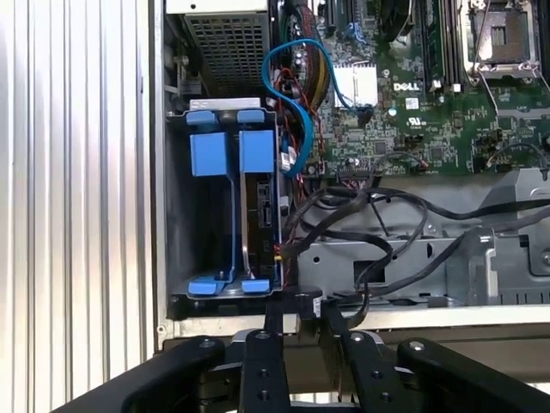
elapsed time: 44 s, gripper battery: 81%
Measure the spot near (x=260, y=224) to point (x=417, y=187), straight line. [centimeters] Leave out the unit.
22.0
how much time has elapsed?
44 seconds
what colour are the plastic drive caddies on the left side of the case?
they're blue.
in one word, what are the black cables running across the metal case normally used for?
connecting
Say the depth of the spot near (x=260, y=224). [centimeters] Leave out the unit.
21.2
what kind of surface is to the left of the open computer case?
it's a pale, ridged surface with long parallel grooves.
